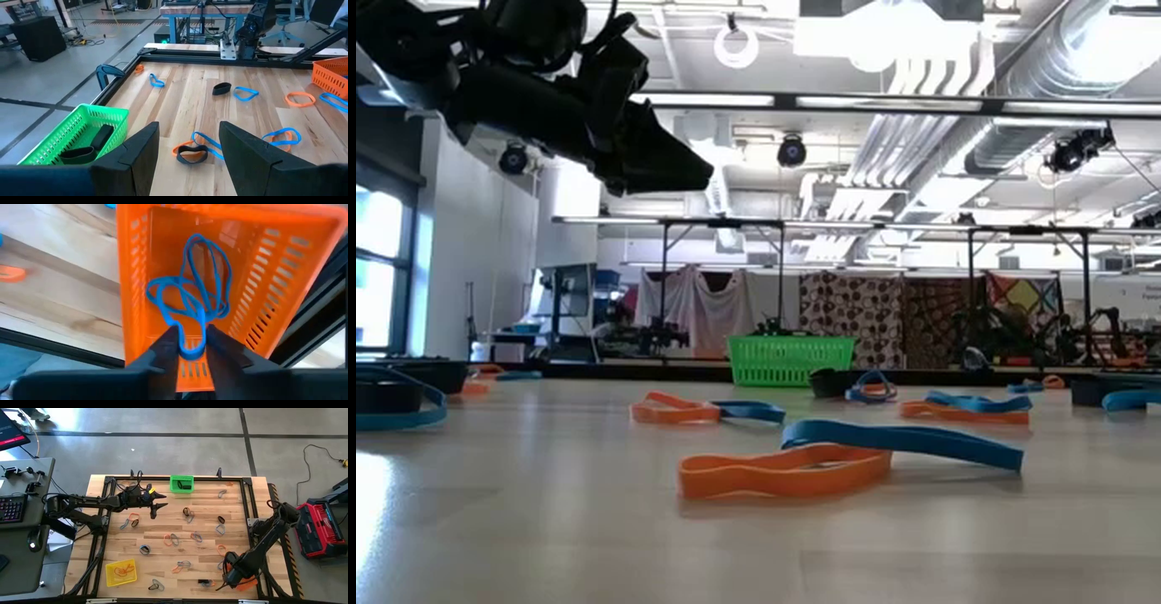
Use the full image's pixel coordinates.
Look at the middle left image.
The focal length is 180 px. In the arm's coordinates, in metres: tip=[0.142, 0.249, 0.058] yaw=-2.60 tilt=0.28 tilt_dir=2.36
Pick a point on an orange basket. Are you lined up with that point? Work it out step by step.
Orange basket: pixel (272, 285)
Where the gripper would land: (184, 283)
Offset right in the picture: about 0.063 m
Offset up in the picture: about 0.012 m
Picture right, in the arm's axes = (cos(yaw), sin(yaw)) = (cos(-2.60), sin(-2.60)) = (-0.857, -0.516)
Picture up, in the arm's axes = (-sin(yaw), cos(yaw)) = (0.516, -0.857)
Move = offset right * picture right + offset up * picture up = 0.063 * (-0.857, -0.516) + 0.012 * (0.516, -0.857) = (-0.048, -0.043) m
New position = tip + move = (0.142, 0.249) + (-0.048, -0.043) = (0.094, 0.206) m
Length of the move = sqrt((-0.048)^2 + (-0.043)^2) = 0.064 m
Lined up (within 0.02 m)? 0.064 >= 0.02, so no
